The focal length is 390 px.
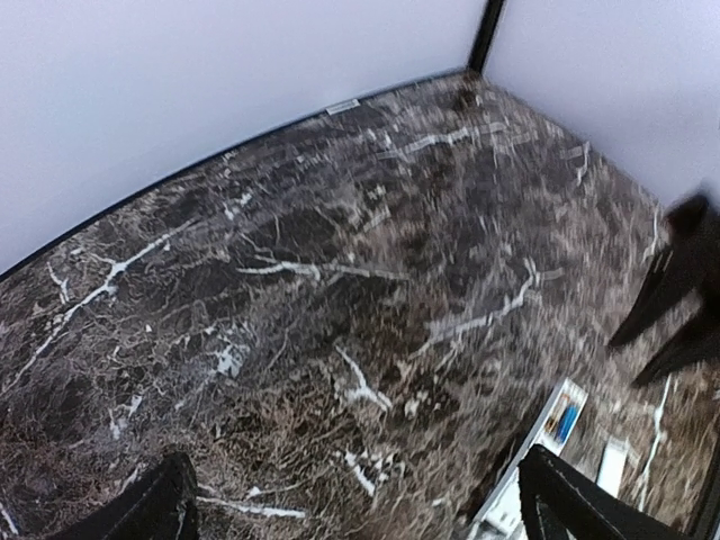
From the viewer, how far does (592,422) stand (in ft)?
1.002

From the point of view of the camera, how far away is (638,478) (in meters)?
0.269

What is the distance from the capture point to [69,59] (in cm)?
26.9

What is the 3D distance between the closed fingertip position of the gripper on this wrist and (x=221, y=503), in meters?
0.217

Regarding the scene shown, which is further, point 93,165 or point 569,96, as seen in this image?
point 569,96

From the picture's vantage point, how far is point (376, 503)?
0.844 ft

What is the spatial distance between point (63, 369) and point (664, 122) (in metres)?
0.947

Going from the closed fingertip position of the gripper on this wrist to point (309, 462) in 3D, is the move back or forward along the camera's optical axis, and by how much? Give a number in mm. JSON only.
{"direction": "forward", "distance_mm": 179}

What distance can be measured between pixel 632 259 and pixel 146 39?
0.664 meters

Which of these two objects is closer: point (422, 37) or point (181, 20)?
point (181, 20)

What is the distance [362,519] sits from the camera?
24.9 centimetres

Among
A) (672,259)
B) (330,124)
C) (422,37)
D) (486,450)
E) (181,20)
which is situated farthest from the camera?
(422,37)

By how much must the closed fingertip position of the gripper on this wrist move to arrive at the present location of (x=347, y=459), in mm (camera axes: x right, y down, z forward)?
(-5, 91, 183)

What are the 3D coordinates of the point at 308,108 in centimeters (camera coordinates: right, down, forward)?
(-6.4, -24.9, 55.4)

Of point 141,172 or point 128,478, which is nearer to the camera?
point 128,478

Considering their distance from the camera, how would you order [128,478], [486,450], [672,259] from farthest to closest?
[486,450] > [128,478] > [672,259]

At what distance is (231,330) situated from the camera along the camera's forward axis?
1.079 ft

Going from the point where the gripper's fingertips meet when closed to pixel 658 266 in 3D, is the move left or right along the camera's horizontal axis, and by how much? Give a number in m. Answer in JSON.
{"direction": "right", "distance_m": 0.184}

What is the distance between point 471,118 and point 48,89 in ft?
1.952

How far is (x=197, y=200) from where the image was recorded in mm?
414

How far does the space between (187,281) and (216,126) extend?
228mm

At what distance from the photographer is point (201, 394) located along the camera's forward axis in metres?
0.292

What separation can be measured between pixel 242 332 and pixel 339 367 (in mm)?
90

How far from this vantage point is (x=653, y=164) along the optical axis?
563mm

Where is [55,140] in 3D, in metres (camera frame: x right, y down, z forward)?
(-0.315, -0.140, 0.312)

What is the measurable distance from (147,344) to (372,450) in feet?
0.705

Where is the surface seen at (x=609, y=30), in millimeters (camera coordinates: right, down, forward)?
(481, -447, 508)
